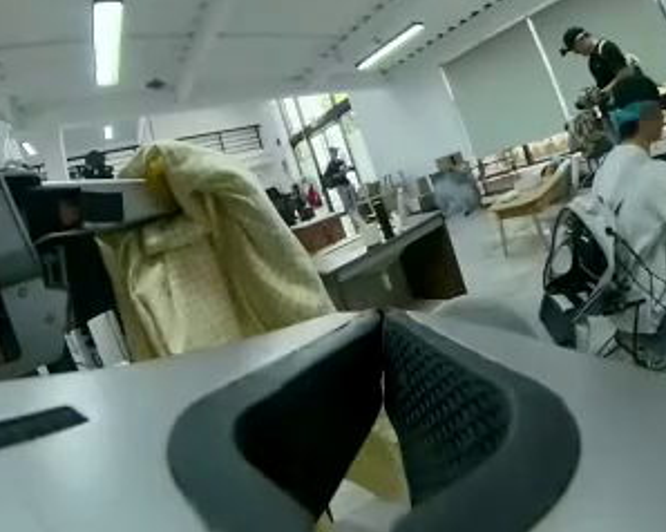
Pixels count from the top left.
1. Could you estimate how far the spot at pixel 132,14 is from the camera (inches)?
80.0 inches
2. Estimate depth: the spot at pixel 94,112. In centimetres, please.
311.3 centimetres
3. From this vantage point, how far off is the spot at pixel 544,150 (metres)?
3.677 metres
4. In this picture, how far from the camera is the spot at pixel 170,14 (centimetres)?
217.9 centimetres
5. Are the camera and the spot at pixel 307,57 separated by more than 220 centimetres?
yes
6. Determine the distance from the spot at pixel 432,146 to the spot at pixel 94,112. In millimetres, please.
4364 millimetres
